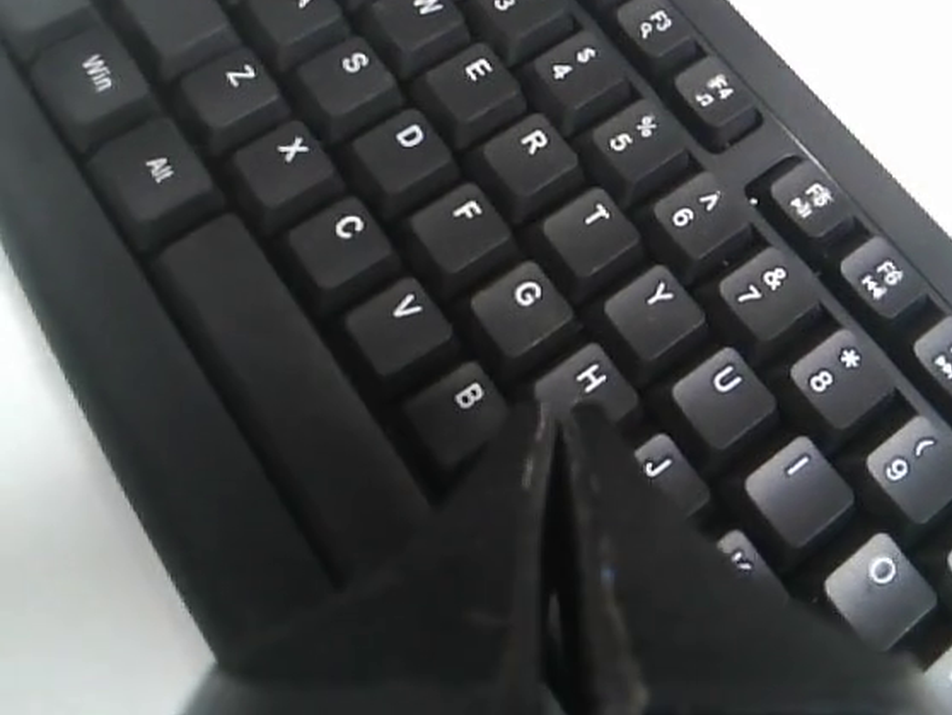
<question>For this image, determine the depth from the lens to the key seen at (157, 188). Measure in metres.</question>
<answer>It's 0.150 metres away.</answer>
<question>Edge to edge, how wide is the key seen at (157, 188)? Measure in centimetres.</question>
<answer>That'd be about 1.7 centimetres.</answer>
